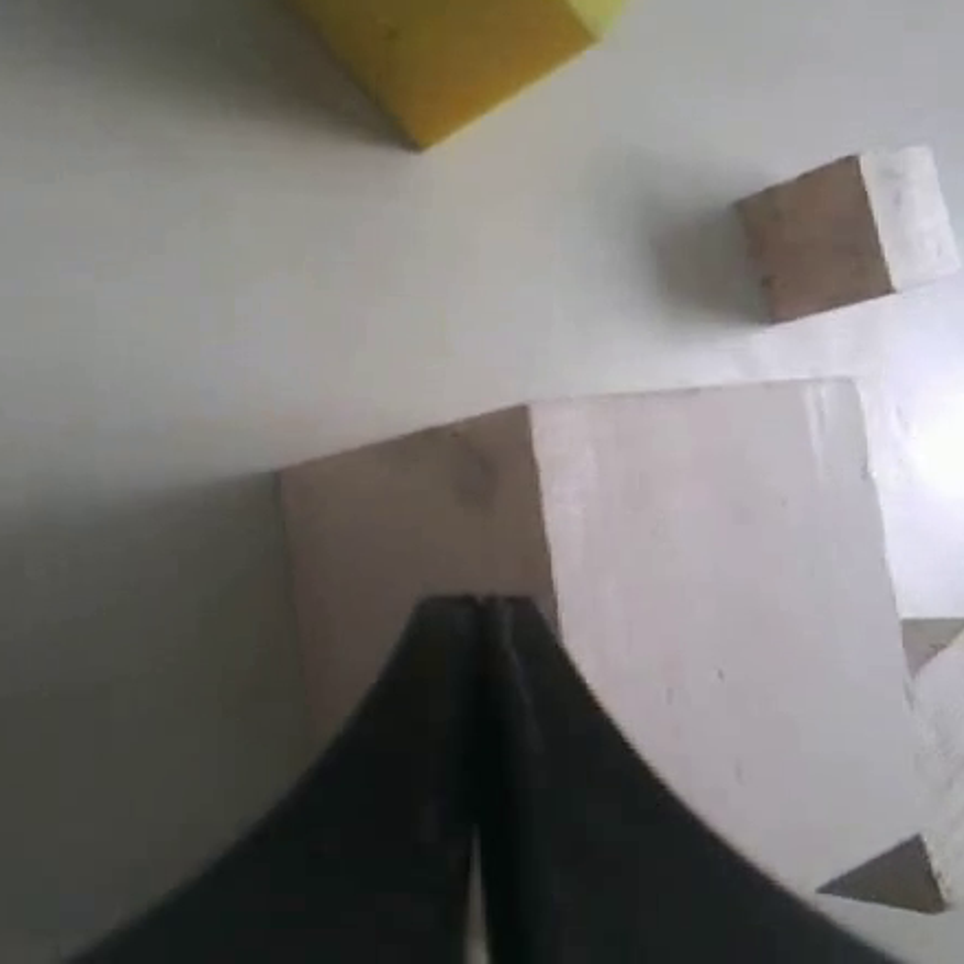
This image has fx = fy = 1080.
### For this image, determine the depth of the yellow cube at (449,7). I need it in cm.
roughly 20.9 cm

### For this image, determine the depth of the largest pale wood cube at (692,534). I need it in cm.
roughly 16.5 cm

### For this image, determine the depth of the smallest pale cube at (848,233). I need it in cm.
roughly 29.3 cm

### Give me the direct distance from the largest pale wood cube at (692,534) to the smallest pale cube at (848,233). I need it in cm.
roughly 15.8 cm

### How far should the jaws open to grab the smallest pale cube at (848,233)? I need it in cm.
roughly 3.7 cm

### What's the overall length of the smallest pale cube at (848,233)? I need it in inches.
roughly 2.1 in

